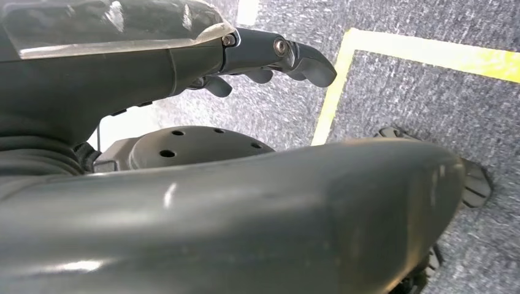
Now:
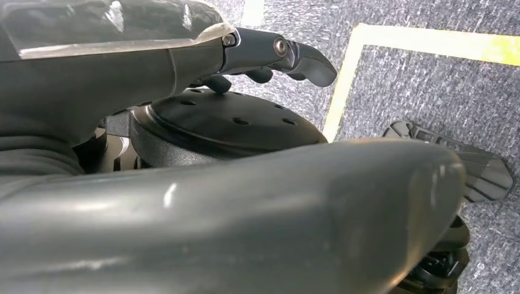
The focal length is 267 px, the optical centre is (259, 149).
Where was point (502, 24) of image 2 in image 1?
[486, 37]
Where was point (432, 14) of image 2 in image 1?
[420, 23]
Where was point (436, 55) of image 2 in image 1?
[424, 64]
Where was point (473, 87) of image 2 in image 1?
[457, 98]
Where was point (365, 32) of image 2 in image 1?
[356, 37]
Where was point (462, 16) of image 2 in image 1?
[448, 26]
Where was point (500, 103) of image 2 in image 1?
[481, 114]
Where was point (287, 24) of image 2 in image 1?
[281, 25]
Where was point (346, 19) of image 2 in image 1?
[338, 23]
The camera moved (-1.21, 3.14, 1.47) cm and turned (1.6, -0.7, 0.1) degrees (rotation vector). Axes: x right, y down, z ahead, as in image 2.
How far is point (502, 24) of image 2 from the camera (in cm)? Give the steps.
In image 1: (486, 37)
Lens distortion: small
Corrected for the turn = (486, 37) rotated by (-1.6, 0.7, -0.1) degrees = (489, 44)
Shift in y = 44 − 24 = 20 px
Pixels from centre = 44 − 149 = -105 px
Depth = (focal length × move down − pixels from centre × move ahead) / shift = (267 × 3.14 − (-105) × 1.47) / 20 = (838.38 − (-154.35)) / 20 = 992.73 / 20 = 49.6 cm
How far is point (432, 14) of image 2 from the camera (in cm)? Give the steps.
In image 1: (420, 23)
Lens distortion: small
Corrected for the turn = (420, 23) rotated by (-1.6, 0.7, -0.1) degrees = (422, 31)
Shift in y = 31 − 14 = 17 px
Pixels from centre = 31 − 149 = -118 px
Depth = (focal length × move down − pixels from centre × move ahead) / shift = (267 × 3.14 − (-118) × 1.47) / 17 = (838.38 − (-173.46)) / 17 = 1011.84 / 17 = 59.5 cm
